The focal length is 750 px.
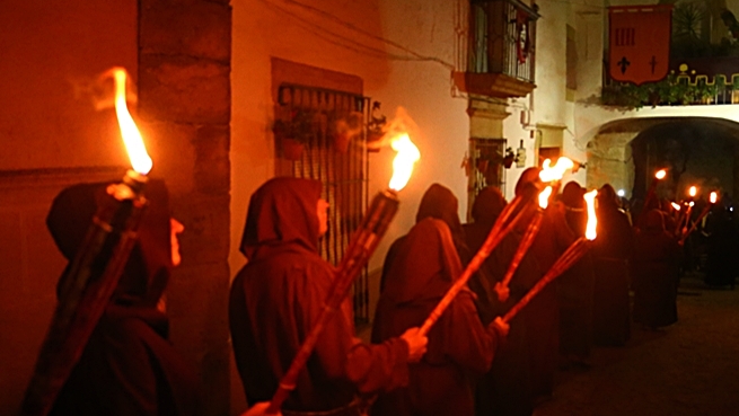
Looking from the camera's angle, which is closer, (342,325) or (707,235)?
(342,325)

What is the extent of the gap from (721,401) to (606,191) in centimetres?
345

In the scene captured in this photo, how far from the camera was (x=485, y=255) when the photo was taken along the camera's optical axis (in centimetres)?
318

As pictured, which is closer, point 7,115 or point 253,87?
point 7,115

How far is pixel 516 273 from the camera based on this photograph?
6988 mm

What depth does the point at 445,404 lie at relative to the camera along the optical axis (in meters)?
4.83

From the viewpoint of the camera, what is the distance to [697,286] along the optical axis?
51.5 feet

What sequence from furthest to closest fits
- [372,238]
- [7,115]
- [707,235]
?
[707,235], [7,115], [372,238]

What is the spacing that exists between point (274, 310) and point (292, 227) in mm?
429

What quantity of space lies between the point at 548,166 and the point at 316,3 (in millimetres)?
4092

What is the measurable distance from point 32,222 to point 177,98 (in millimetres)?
1460

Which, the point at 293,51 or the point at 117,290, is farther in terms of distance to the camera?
the point at 293,51

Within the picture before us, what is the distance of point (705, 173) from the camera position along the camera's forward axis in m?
23.6

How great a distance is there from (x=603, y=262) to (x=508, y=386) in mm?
4132

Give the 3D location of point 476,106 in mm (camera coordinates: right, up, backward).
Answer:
(1761, 1668, -12248)

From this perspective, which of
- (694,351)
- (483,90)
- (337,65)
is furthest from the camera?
(483,90)

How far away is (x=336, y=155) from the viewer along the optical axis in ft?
25.9

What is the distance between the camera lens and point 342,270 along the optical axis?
2374mm

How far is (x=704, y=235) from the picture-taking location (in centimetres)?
1580

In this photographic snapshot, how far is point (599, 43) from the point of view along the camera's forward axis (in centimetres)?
1978

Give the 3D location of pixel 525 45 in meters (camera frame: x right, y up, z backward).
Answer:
(2.86, 2.99, -13.68)

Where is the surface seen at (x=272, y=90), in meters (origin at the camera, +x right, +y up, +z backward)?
(-0.88, 1.07, -6.84)

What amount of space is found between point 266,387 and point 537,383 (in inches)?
188
